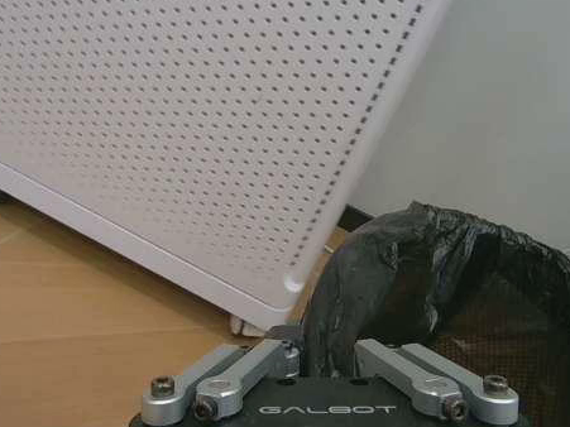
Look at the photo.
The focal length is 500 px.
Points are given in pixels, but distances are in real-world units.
the point at x=210, y=214 distance from the point at x=139, y=282: 20.1 cm
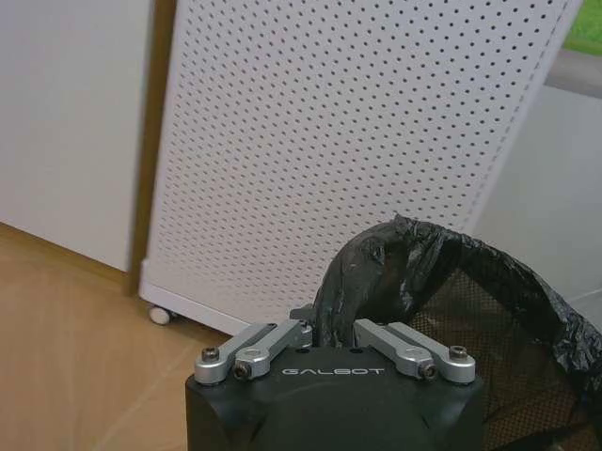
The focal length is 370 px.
the point at x=307, y=188 distance from the point at x=281, y=54: 21.2 cm
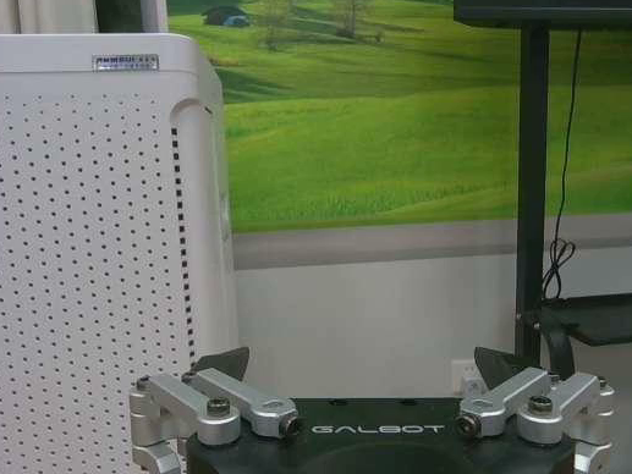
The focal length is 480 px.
the point at x=511, y=92 distance from the point at x=297, y=32: 50.2 cm
